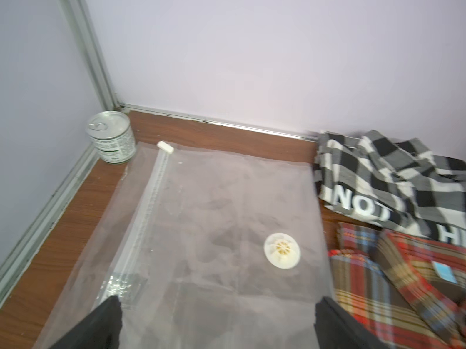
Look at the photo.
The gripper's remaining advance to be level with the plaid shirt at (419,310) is 4 in.
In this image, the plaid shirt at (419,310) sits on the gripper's right.
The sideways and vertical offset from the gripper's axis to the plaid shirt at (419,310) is 10 in right and 6 in down.
